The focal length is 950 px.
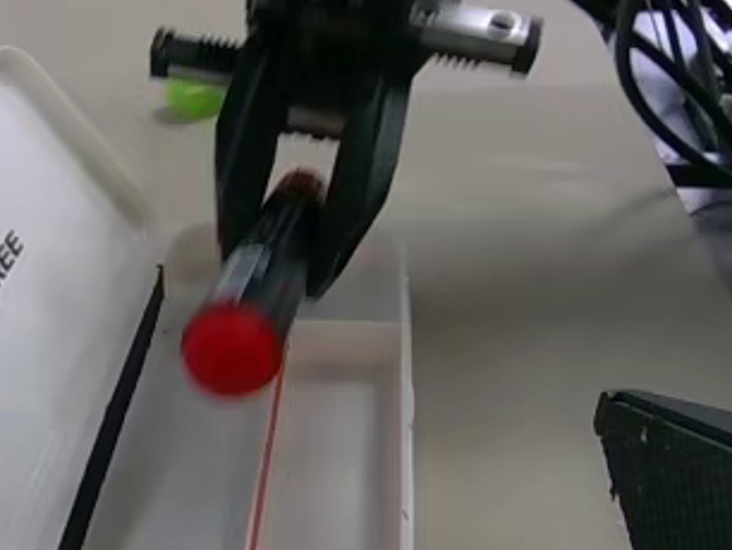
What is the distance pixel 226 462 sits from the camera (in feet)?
0.874

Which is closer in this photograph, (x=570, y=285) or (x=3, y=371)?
(x=3, y=371)

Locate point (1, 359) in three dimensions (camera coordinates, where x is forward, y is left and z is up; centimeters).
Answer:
(25.7, 10.5, -2.4)

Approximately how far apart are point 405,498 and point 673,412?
0.540ft

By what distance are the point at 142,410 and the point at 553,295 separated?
152 millimetres

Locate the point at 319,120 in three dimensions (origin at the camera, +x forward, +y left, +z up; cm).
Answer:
(26.9, 1.4, 4.3)

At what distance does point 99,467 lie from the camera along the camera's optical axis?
10.31 inches

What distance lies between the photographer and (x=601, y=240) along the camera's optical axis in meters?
0.379

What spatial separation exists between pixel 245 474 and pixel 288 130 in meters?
0.099

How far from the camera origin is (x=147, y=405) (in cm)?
28.8

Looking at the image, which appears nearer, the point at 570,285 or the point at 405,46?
the point at 405,46

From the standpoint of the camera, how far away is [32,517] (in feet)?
0.788

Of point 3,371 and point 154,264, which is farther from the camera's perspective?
point 154,264

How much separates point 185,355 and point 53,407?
9.2 centimetres

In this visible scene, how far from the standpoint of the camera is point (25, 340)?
270mm

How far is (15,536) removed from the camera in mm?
232

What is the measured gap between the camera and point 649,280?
35.6cm

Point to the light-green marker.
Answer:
[187,92]
